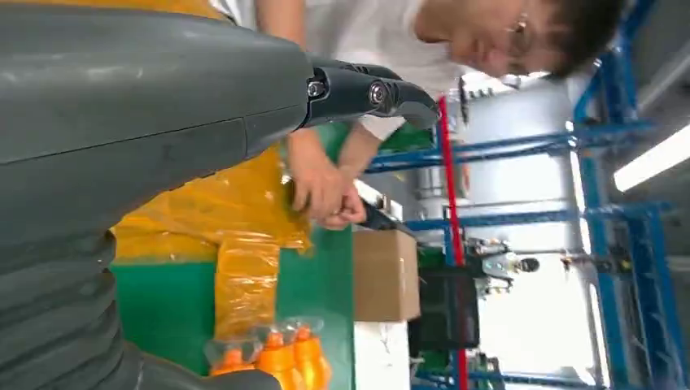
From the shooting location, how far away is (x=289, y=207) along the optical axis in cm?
55.1

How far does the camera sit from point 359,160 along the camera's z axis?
0.768 meters

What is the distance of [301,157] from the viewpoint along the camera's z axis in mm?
536

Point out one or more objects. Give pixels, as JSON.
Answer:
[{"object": "sheet", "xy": [236, 228]}]
